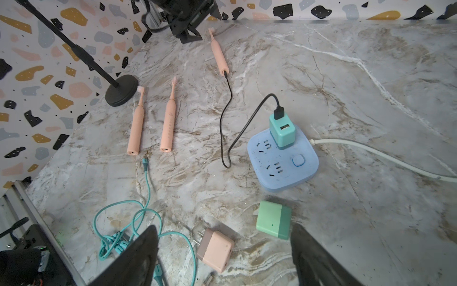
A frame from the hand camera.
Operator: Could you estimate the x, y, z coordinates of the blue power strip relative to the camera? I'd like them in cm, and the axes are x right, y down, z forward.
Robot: (11.8, 4.4, 23.9)
